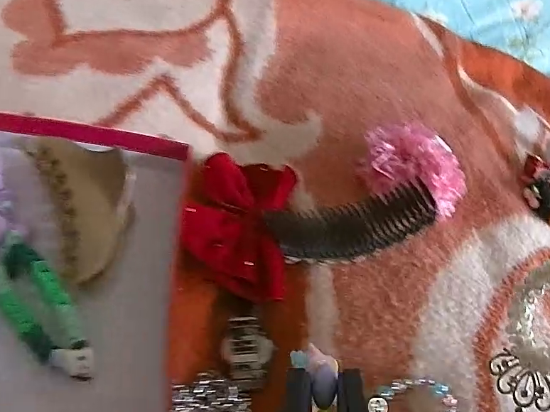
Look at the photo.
After a horizontal flip of the image, would the red bow sit on the right side of the black comb?
a) yes
b) no
-> a
To stop the green clip from being pushed sideways into the watch, which side of the green clip should a stopper go on, right or left, as the camera sees it?
a) left
b) right
-> b
If an object sitting exactly at the photo's centre swapped places with the pink pompom, which way would that object move, left or right?
a) left
b) right
-> b
In a NumPy image array indexed as img[row, col] with row 0 at the top, is the row index of the watch larger than that of the red bow?
a) yes
b) no
-> a
First claim: the green clip is closer to the camera than the black comb. Second claim: the black comb is closer to the camera than the green clip. Which should be rejected, the second claim or the first claim?
a) the second claim
b) the first claim
-> a
In a mirror-image copy of the picture, is the black comb farther left than the watch?
a) no
b) yes
-> b
